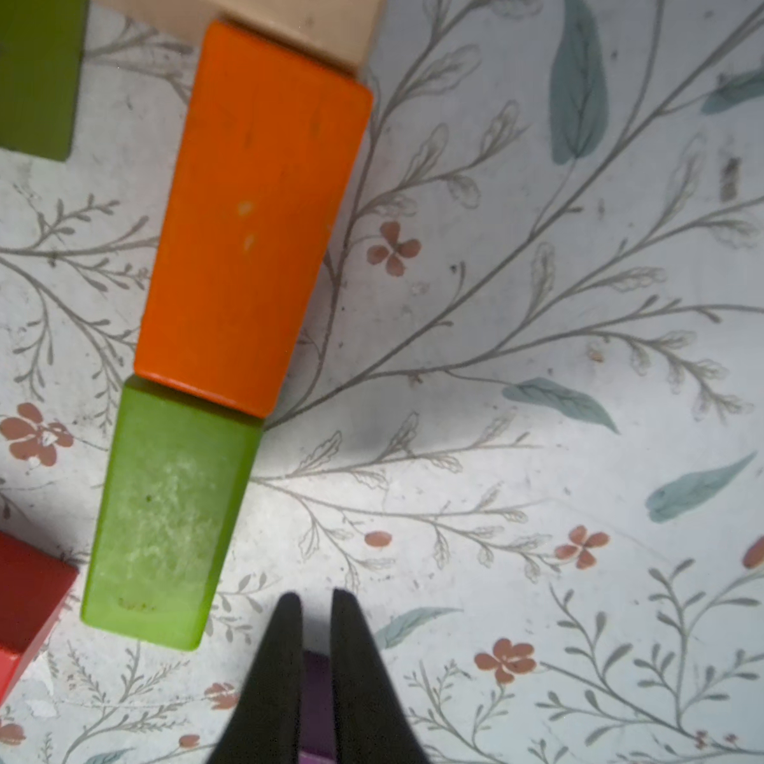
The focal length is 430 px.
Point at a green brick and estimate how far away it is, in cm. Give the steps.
Location: (169, 517)
Opposite edges: (101, 497), (231, 536)
Size in pixels = √((231 - 101)² + (536 - 497)²) = 136 px
Real size ≈ 2.9 cm
Distance from the camera = focal length · real size / size in pixels = 430 · 2.9 / 136 = 9.2 cm
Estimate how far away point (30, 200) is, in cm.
10.3
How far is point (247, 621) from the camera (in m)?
0.141
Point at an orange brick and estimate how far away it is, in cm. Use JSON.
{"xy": [252, 219], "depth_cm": 7.7}
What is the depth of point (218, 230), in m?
0.078
